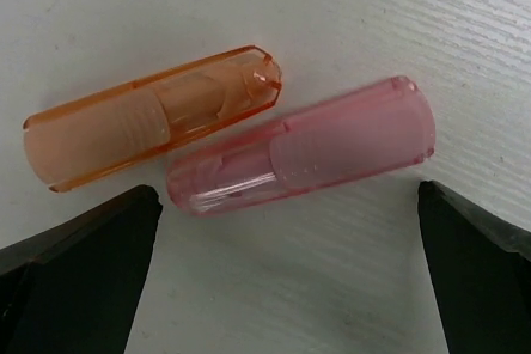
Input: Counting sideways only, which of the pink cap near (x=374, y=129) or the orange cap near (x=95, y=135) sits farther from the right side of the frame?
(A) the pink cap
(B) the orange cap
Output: B
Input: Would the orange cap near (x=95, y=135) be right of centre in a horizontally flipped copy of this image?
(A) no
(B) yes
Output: B
